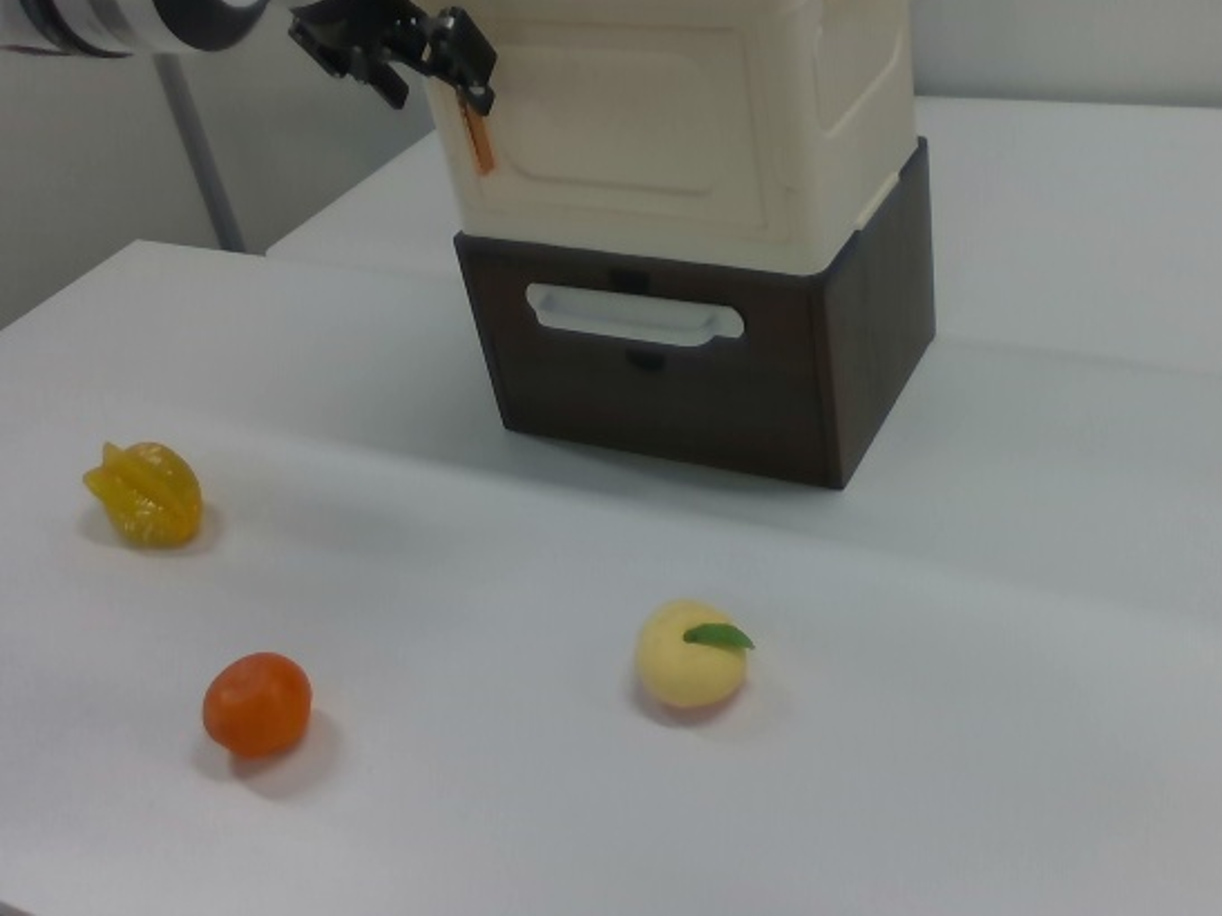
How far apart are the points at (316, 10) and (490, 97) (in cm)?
16.0
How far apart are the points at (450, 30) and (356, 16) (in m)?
0.064
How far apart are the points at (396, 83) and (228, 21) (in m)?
0.289
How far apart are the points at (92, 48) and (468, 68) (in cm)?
25.6
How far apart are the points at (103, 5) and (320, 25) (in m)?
0.176
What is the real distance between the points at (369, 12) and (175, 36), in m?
0.175
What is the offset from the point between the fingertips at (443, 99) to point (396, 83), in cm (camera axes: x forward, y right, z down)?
0.4, -3.7, -1.3
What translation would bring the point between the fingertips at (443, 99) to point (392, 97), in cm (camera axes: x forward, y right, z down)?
0.1, -4.0, -0.2
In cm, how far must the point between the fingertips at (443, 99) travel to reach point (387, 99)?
4.3
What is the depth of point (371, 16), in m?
0.913
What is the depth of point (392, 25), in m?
0.939
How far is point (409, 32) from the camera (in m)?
0.943
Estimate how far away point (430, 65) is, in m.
0.972
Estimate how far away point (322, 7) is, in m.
0.893
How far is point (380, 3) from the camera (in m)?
0.913
